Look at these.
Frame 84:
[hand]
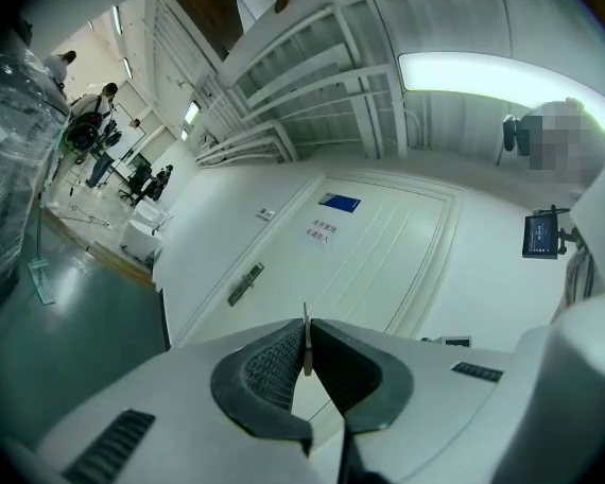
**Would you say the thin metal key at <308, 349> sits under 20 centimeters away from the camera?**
Yes

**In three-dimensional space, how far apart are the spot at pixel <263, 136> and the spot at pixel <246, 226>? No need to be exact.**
~121 centimeters

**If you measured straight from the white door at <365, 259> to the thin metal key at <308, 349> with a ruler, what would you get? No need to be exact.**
~71 centimeters

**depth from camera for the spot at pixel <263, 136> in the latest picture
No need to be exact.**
~173 centimeters

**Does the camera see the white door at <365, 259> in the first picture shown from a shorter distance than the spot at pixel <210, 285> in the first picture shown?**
Yes

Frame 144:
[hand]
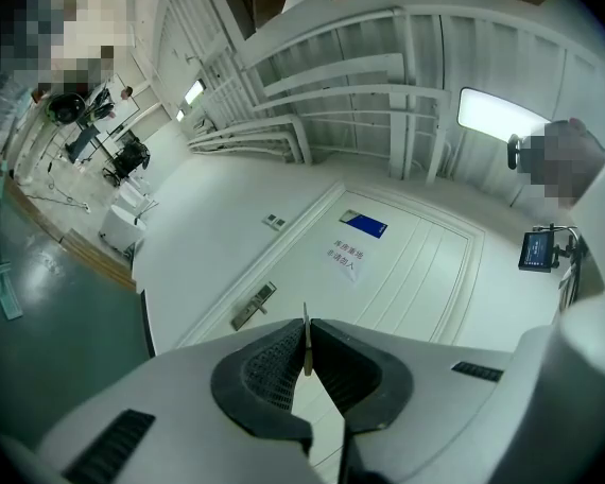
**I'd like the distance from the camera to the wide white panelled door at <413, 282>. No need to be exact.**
~67 centimeters

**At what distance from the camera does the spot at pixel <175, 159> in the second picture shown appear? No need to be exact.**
~406 centimeters

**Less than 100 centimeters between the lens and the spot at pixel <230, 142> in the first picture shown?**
No

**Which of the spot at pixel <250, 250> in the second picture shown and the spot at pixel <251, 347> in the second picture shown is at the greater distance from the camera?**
The spot at pixel <250, 250> in the second picture shown

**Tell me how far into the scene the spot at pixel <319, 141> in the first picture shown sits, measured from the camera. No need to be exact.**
~143 centimeters

